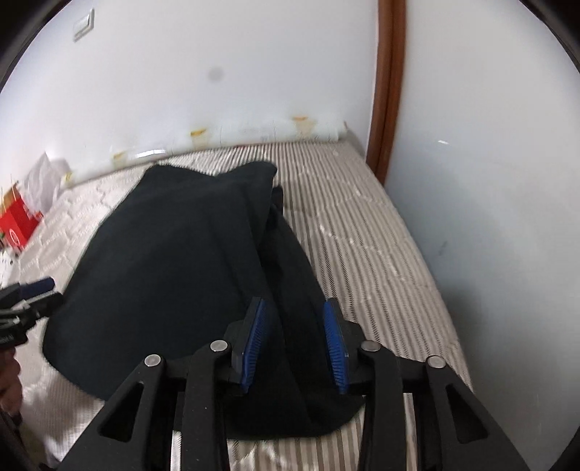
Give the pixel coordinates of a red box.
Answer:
(16, 221)

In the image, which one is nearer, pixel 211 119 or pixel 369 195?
pixel 369 195

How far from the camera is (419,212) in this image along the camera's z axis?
1.266 feet

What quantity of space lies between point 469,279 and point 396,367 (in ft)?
0.948

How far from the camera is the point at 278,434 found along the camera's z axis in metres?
0.104

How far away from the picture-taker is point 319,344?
150 mm

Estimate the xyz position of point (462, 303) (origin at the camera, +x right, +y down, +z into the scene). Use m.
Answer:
(0.259, 0.086, 0.262)

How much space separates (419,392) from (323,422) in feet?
0.294

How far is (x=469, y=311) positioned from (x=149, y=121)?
76.0cm

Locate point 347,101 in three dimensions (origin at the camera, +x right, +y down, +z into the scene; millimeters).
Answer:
(122, -326, 416)

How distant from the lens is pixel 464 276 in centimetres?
25.9

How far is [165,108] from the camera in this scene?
39.2cm

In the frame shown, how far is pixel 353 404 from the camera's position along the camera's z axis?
4.92 inches

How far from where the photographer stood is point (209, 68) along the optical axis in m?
0.341

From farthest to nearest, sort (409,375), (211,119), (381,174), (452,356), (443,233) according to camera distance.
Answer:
(381,174) → (211,119) → (443,233) → (452,356) → (409,375)

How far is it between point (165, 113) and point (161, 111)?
0.046ft

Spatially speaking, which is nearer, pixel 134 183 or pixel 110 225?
pixel 110 225

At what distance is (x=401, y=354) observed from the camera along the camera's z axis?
171mm
